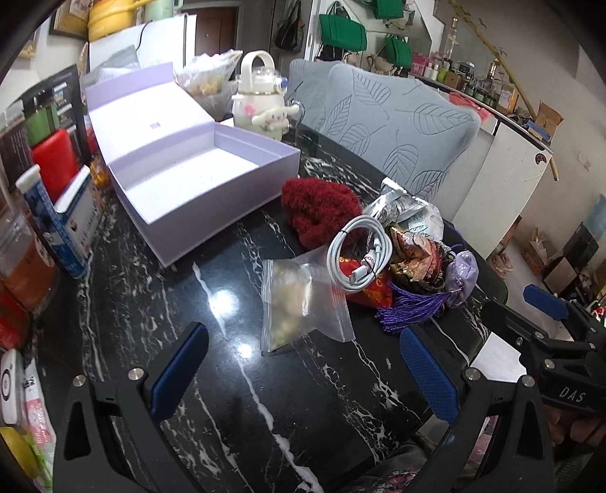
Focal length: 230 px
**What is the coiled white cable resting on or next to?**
The cable is next to the clear plastic bag, on top of the pile of wrappers.

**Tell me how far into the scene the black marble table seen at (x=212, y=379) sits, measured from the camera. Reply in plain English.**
The black marble table seen at (x=212, y=379) is at a depth of 153 millimeters.

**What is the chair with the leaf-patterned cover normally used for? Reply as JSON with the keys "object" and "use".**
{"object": "chair", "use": "sitting on"}

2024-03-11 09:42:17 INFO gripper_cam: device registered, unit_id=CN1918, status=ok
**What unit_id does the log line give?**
CN1918

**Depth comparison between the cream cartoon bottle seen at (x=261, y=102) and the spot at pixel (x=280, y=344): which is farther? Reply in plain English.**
Measured from the camera, the farther of the cream cartoon bottle seen at (x=261, y=102) and the spot at pixel (x=280, y=344) is the cream cartoon bottle seen at (x=261, y=102).

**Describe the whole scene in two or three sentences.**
A glossy dark table with white veins is crowded with household items, including an open box, a small clear bag, a coiled cable and a pile of wrappers. Black gripper arms with blue pads reach in from the bottom and right. Behind the table are a chair with a leaf pattern, a cluttered counter and some green bags.

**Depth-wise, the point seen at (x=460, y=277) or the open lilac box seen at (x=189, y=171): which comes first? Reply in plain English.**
Between the point seen at (x=460, y=277) and the open lilac box seen at (x=189, y=171), the lens is nearest to the point seen at (x=460, y=277).

